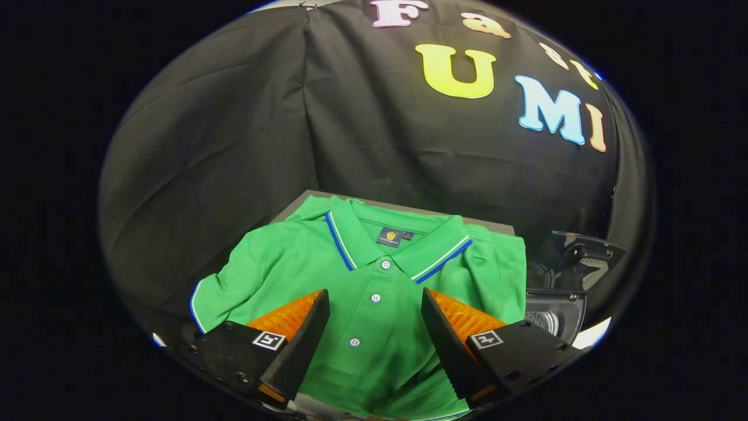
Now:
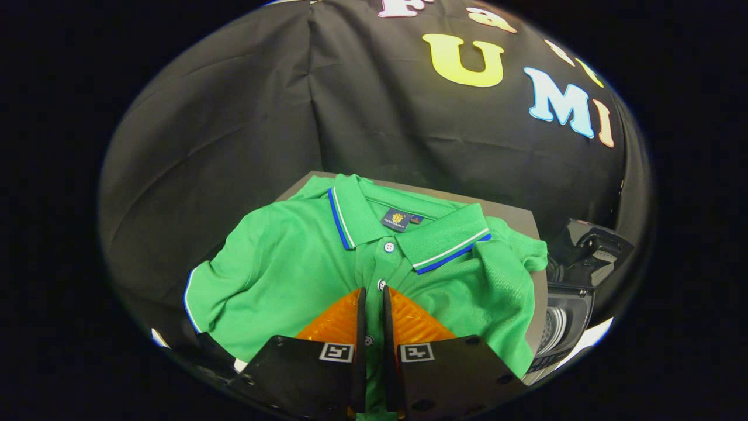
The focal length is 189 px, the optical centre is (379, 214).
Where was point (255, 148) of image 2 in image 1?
[252, 162]
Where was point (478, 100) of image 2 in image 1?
[469, 112]
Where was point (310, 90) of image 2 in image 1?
[305, 103]
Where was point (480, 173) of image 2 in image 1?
[470, 185]
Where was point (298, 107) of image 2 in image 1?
[293, 121]
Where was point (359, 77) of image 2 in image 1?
[353, 91]
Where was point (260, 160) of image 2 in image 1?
[257, 174]
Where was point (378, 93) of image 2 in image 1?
[370, 107]
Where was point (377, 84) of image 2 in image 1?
[370, 98]
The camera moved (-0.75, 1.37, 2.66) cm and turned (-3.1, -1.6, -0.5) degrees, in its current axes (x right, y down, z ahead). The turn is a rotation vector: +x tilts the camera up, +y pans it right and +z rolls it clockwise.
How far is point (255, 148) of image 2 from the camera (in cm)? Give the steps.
In image 1: (252, 162)
Lens distortion: too large to triangulate
Estimated depth ≈ 46.0 cm
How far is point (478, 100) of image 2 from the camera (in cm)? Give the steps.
In image 1: (469, 112)
Lens distortion: too large to triangulate
Estimated depth ≈ 49.0 cm
